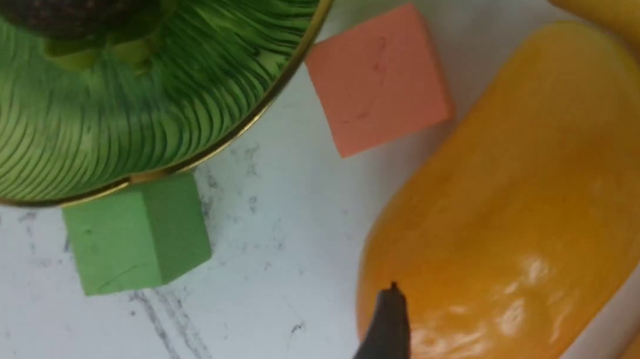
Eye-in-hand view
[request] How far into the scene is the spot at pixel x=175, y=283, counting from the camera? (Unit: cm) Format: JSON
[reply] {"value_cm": 22.9}
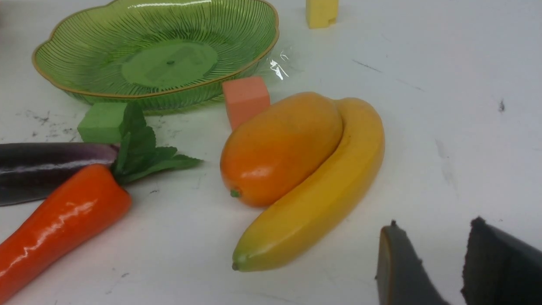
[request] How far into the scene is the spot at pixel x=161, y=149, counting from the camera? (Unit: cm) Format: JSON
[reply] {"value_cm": 30.6}
